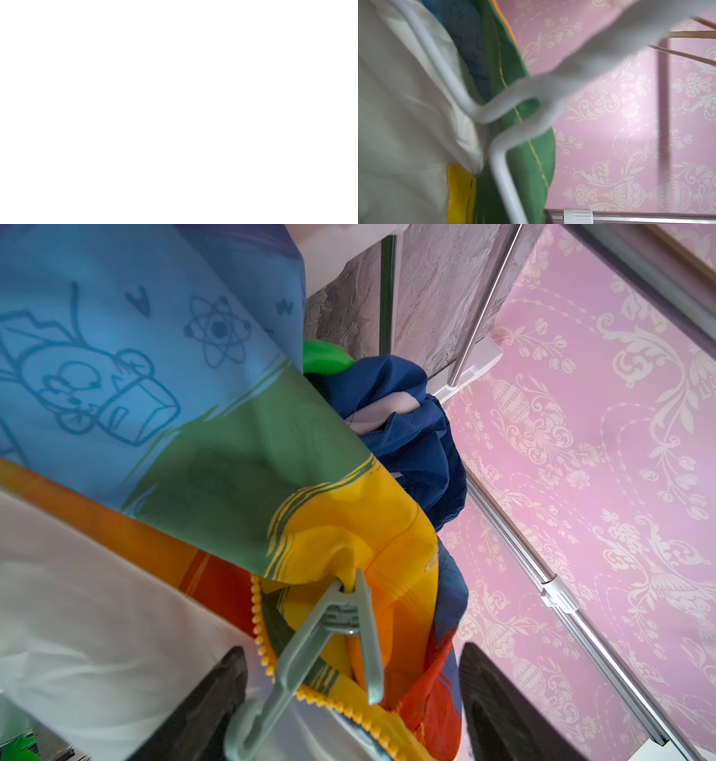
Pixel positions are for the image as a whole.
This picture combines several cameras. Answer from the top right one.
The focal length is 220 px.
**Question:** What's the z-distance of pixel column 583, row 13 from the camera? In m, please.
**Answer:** About 0.550 meters from the camera.

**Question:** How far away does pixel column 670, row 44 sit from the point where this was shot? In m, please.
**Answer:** Estimated at 0.543 meters.

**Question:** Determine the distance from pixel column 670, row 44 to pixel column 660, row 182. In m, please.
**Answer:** 0.337 meters

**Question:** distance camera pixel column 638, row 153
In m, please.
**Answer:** Looks like 0.591 meters.

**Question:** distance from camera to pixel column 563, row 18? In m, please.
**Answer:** I'd estimate 0.556 meters.

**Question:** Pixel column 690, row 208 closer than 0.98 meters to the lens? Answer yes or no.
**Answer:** Yes

